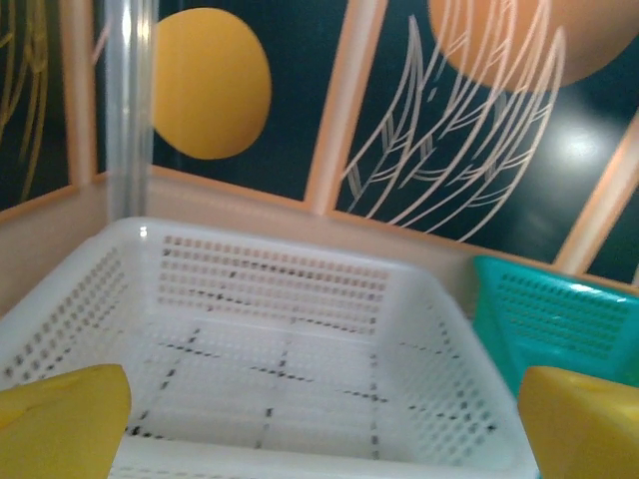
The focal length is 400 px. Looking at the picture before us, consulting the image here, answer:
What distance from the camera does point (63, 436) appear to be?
7.2 cm

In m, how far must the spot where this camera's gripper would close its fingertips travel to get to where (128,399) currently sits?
0.048

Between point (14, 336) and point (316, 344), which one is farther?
point (316, 344)

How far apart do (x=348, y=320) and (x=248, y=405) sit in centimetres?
15.7

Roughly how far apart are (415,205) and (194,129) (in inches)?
12.06

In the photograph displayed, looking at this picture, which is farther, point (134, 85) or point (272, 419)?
point (134, 85)

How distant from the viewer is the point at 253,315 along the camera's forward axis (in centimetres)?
45.0

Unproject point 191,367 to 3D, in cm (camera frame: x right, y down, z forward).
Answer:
(-12.1, 12.1, 37.7)

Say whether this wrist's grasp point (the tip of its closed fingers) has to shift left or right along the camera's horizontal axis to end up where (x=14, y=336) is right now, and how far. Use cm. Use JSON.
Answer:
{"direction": "left", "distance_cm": 19.3}

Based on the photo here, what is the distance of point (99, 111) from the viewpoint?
458 millimetres

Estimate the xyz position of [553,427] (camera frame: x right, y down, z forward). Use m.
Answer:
(0.050, 0.039, 0.083)

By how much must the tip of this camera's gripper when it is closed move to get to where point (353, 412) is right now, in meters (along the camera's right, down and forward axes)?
(0.032, 0.125, 0.272)

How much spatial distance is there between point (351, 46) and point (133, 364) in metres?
0.408

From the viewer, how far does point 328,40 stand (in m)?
0.452

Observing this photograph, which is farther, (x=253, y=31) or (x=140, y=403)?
(x=253, y=31)

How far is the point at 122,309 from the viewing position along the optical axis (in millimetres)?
392

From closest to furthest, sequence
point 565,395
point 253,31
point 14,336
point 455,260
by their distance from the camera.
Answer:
point 565,395
point 14,336
point 253,31
point 455,260

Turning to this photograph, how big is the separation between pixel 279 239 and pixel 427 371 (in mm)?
203

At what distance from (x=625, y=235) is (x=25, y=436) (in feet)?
2.053

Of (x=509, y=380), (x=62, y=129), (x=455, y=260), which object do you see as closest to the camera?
(x=509, y=380)

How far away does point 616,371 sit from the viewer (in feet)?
1.673

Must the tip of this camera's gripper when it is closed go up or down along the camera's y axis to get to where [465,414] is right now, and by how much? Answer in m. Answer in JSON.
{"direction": "down", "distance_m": 0.100}

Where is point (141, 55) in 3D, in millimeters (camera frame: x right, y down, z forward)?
(-211, -223, 468)

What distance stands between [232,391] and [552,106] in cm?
46.7

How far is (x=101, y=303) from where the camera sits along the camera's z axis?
355 mm

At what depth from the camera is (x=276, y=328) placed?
1.481 ft

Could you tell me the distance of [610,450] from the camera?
67 millimetres
